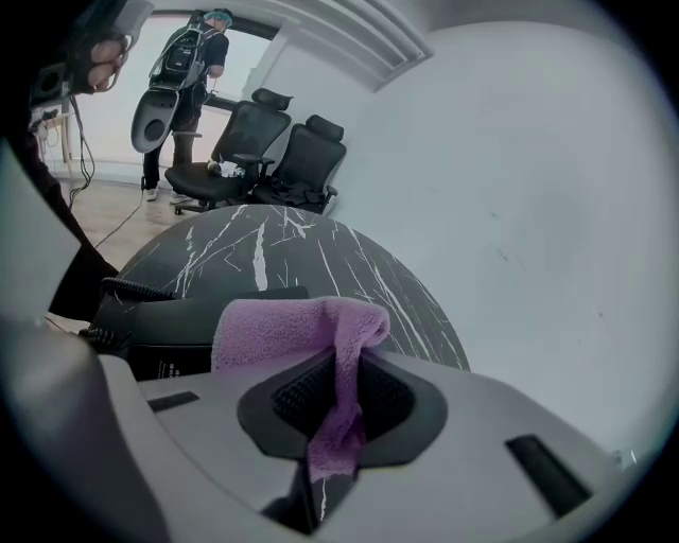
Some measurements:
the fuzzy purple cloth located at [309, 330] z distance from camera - 0.104 m
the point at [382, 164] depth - 0.878 m
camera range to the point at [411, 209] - 0.694 m
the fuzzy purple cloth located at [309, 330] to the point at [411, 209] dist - 0.755 m
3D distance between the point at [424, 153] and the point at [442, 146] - 0.099 m
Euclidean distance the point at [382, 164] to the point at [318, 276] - 0.918 m
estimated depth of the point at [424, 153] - 0.644 m
